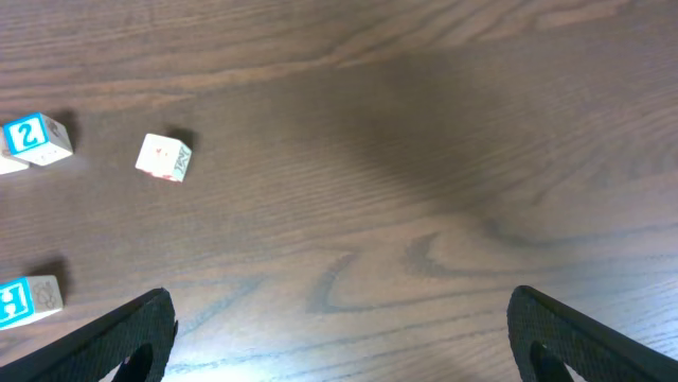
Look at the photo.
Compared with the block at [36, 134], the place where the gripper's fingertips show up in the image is lower.
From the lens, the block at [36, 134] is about 27.8 cm away.
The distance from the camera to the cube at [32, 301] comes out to 25.2 cm.
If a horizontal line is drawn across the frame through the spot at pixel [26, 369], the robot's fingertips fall above it.
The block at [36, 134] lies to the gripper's left.
